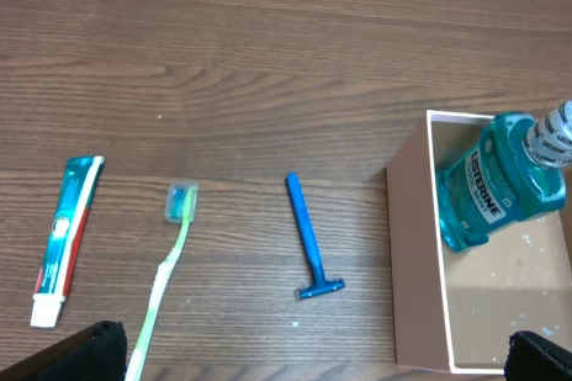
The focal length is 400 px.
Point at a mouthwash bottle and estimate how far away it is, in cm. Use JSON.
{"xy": [501, 188], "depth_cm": 26.6}
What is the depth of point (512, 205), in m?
0.266
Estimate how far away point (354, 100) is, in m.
0.418
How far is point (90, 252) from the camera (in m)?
0.330
